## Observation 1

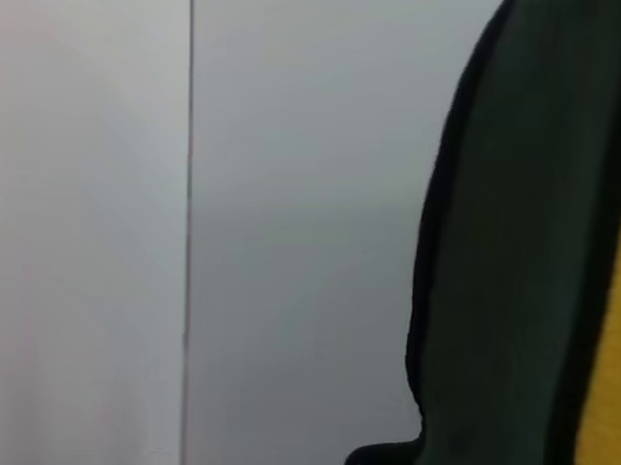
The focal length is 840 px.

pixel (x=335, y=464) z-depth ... 850 mm
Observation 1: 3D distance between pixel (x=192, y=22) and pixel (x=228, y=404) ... 392 mm
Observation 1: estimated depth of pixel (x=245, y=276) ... 866 mm
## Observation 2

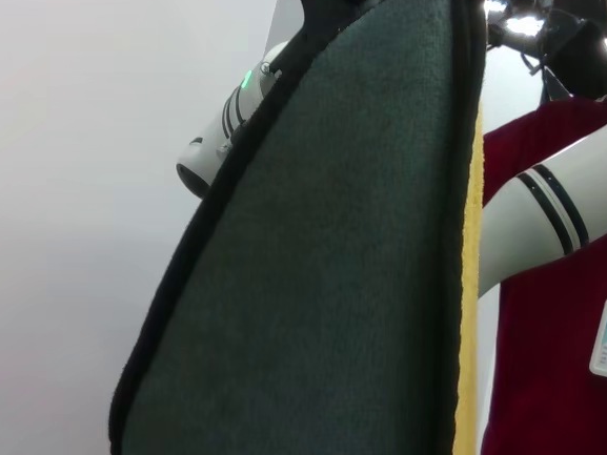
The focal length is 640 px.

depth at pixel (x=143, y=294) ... 729 mm
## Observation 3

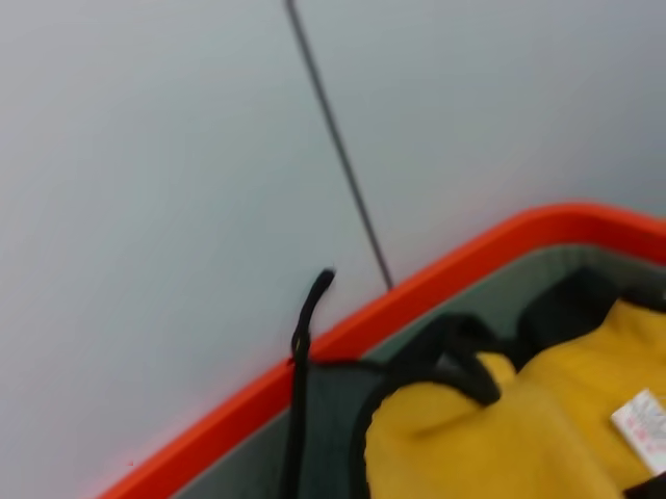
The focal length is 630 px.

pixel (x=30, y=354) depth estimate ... 304 mm
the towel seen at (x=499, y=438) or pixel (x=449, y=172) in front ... The towel seen at (x=499, y=438)
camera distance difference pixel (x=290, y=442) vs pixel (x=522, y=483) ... 90 mm
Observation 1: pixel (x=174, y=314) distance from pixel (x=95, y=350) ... 134 mm
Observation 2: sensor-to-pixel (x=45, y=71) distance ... 718 mm
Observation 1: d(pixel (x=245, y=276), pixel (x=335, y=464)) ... 209 mm
